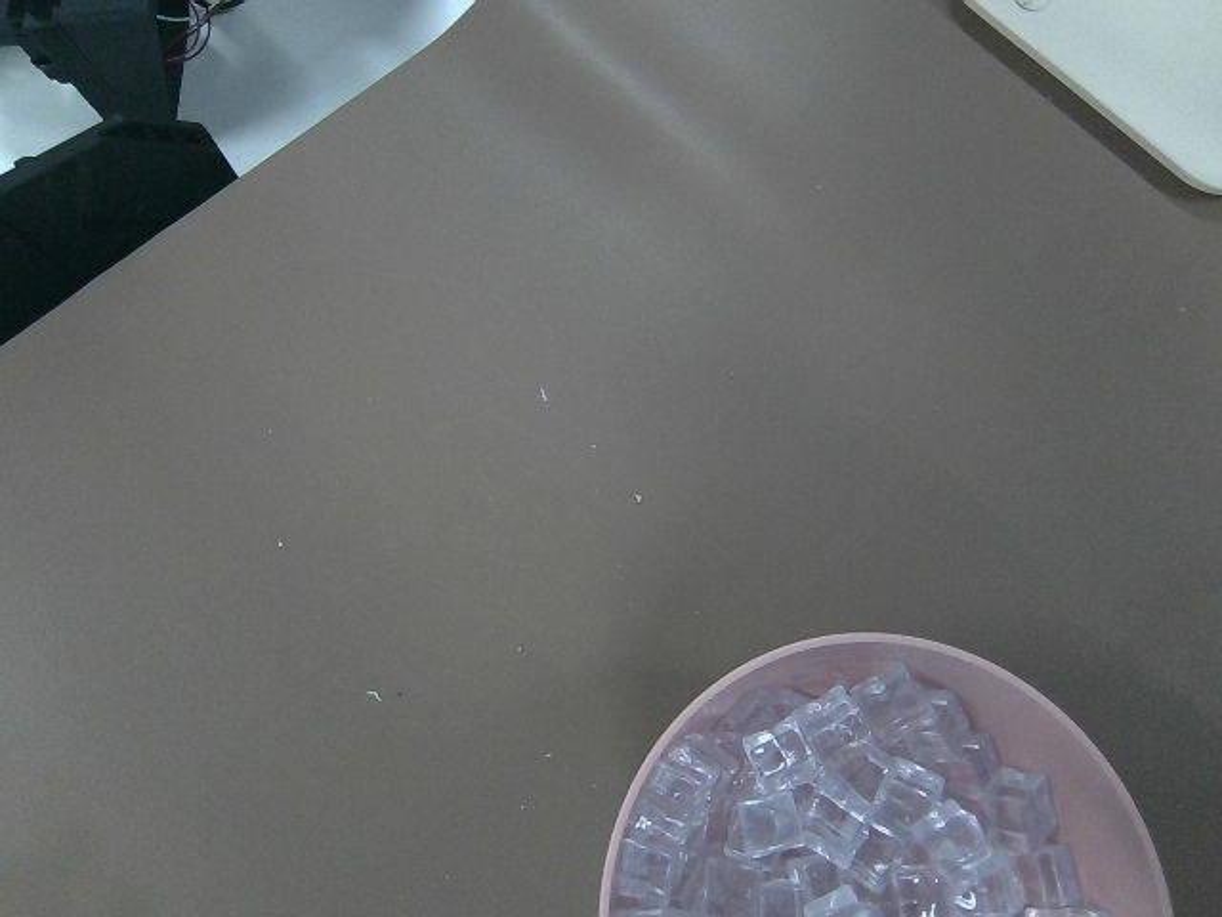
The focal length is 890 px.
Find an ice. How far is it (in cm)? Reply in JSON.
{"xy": [1045, 870], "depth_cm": 35.0}
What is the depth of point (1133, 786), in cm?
41.3
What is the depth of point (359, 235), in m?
0.47
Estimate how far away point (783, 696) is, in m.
0.37
